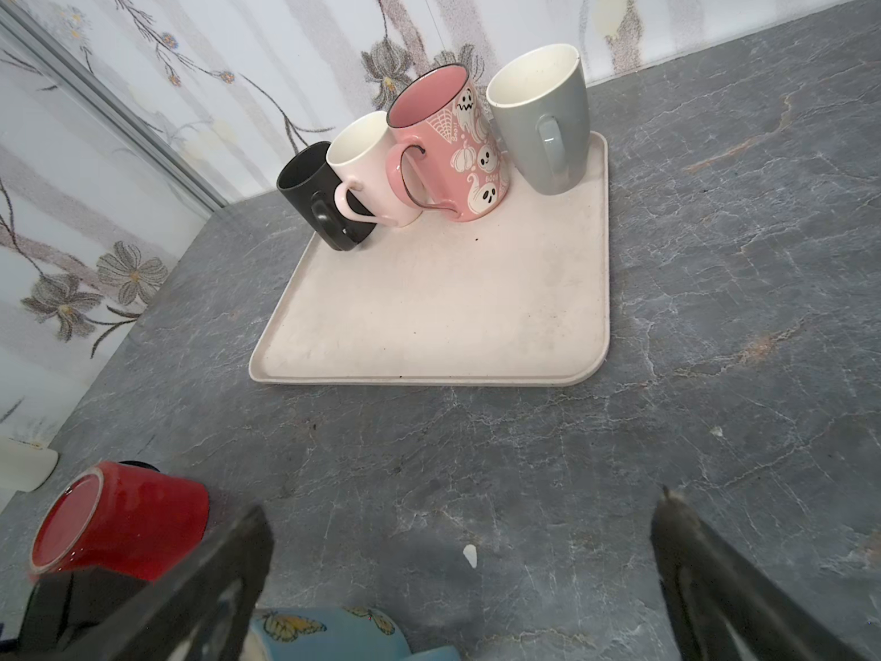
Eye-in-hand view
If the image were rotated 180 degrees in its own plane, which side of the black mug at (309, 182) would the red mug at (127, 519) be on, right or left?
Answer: right
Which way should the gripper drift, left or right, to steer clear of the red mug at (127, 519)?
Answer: right
